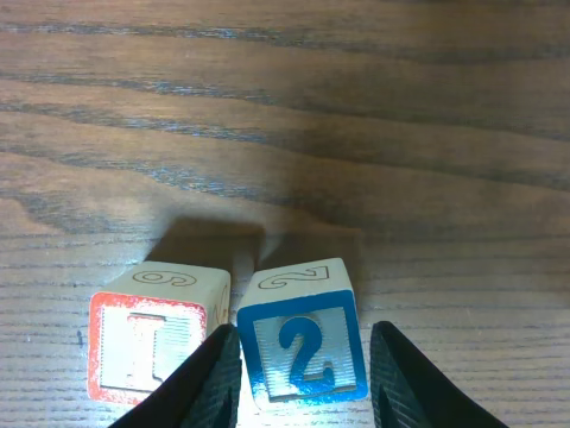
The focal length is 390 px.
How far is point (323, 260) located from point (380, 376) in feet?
0.173

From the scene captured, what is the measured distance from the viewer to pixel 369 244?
4.78 inches

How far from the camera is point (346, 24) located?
113 millimetres

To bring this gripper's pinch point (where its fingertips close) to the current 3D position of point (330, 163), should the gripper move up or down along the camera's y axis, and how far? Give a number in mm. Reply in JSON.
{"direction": "up", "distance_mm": 50}

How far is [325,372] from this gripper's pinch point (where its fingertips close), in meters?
0.008

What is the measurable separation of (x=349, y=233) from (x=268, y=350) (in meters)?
0.045

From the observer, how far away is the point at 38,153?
0.409ft

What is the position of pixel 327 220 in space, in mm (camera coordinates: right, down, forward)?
(13, 2, 121)

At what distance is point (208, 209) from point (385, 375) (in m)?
0.075

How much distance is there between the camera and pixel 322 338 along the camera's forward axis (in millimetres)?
94

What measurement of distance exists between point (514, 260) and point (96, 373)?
0.412ft

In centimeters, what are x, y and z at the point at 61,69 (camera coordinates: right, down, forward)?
(-6.9, -4.5, 12.0)

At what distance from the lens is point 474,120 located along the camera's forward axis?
0.375 feet

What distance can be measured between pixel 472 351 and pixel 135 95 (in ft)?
0.443

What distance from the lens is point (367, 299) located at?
12.4 cm

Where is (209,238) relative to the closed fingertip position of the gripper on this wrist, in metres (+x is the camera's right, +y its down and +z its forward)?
(-0.028, -0.027, 0.030)

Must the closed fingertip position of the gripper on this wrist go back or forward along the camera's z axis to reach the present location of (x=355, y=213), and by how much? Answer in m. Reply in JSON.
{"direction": "forward", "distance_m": 0.025}

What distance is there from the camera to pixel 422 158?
11.7 centimetres

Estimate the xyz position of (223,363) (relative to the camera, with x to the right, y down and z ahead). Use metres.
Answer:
(-0.013, 0.032, 0.082)

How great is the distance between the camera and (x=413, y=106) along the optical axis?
115mm

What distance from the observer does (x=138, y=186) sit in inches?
4.87

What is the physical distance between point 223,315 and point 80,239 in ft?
0.177
